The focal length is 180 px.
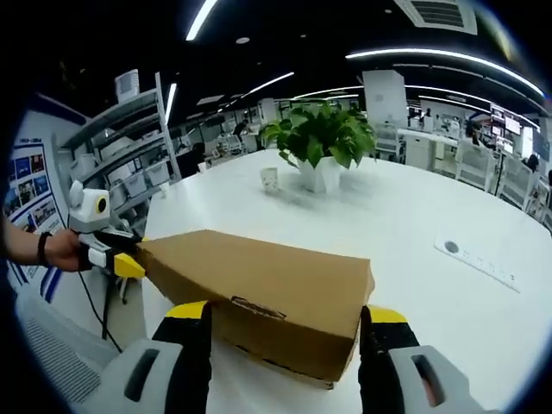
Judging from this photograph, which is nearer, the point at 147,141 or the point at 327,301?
the point at 327,301

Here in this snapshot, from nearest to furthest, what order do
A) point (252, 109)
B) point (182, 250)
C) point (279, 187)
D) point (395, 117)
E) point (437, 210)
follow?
1. point (182, 250)
2. point (437, 210)
3. point (279, 187)
4. point (395, 117)
5. point (252, 109)

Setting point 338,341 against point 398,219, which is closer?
point 338,341

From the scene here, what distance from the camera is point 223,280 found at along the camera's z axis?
122mm

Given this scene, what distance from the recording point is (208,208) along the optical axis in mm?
661

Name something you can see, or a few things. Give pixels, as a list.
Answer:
- lid (259, 272)
- flat white strip (479, 259)

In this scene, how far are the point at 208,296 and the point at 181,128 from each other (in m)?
6.424

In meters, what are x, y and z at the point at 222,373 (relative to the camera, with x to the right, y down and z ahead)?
(-0.085, 0.209, 0.177)

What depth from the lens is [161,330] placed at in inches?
2.48

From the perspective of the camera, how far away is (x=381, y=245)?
347mm

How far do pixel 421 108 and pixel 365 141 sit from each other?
611.3 cm

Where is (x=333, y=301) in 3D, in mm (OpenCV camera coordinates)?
(30, 50, 104)

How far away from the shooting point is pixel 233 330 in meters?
0.111

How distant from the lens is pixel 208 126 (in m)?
5.089

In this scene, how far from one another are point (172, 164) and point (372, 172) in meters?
1.937

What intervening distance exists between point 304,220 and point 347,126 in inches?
12.15

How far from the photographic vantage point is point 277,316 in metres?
0.089

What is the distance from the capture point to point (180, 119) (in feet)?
14.843
